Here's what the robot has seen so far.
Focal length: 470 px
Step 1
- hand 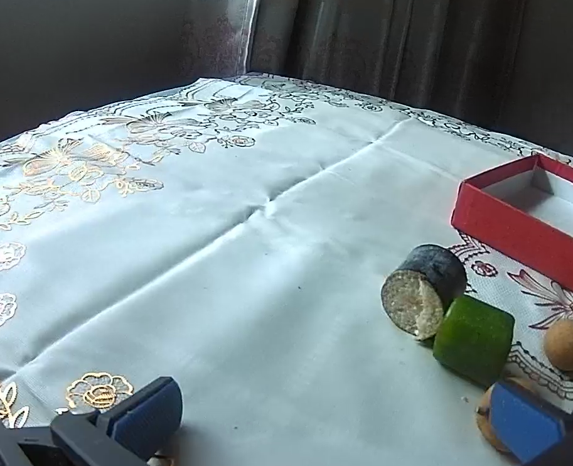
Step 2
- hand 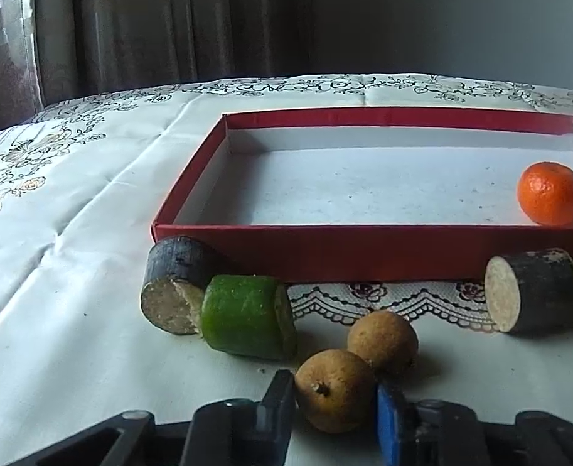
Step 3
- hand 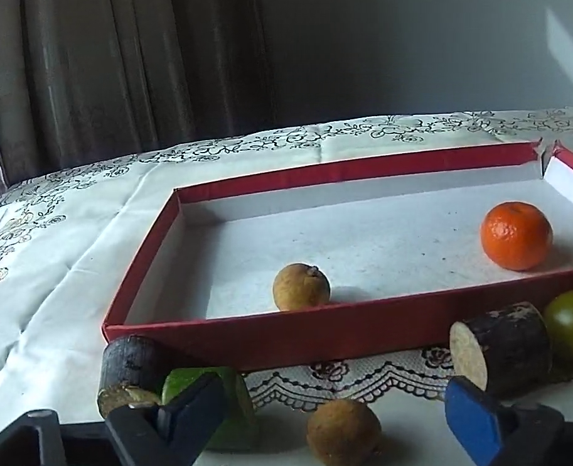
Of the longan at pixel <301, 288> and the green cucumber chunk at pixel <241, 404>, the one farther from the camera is the longan.
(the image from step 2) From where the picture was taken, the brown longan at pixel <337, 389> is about 0.135m away.
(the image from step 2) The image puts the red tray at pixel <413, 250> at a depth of 0.210m.
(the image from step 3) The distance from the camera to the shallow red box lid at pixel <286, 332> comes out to 0.202m.
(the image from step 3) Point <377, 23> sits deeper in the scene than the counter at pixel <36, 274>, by 0.779m.
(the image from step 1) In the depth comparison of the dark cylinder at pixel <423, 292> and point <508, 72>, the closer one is the dark cylinder at pixel <423, 292>.
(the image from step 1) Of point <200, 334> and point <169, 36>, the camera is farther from point <169, 36>.
